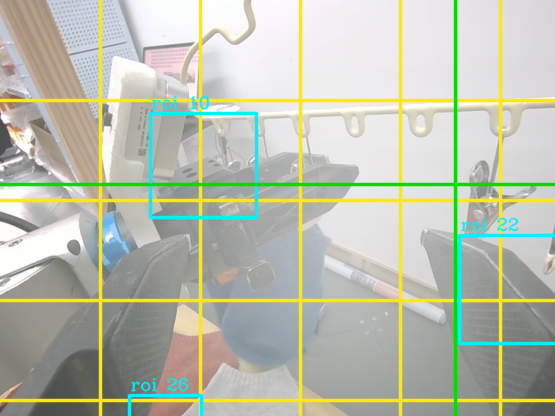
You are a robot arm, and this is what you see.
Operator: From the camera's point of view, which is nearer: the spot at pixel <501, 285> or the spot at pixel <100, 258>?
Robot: spot at pixel <501, 285>
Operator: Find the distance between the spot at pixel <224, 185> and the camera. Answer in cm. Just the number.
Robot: 17.6
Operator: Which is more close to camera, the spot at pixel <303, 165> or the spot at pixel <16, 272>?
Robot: spot at pixel <16, 272>
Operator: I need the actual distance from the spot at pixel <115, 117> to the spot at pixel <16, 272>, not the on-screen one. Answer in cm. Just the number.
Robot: 8.2
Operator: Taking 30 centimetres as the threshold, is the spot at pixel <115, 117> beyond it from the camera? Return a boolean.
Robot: false
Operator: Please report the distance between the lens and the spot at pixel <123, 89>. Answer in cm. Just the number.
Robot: 12.9
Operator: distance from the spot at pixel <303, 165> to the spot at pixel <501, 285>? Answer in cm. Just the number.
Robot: 14.7
